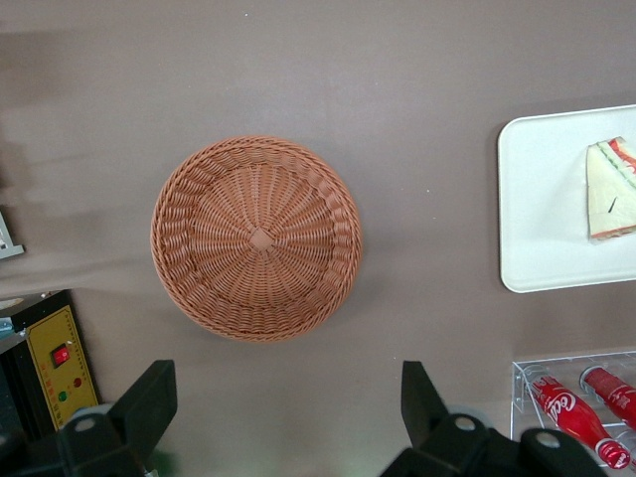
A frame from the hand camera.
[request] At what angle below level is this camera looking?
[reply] 79 degrees
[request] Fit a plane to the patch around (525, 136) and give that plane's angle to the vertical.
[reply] 89 degrees
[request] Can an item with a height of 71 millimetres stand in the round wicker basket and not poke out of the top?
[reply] No
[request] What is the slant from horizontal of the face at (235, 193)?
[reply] 1 degree
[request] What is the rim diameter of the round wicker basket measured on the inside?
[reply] 272 millimetres
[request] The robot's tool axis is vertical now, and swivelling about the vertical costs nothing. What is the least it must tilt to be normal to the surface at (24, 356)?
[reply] 90 degrees
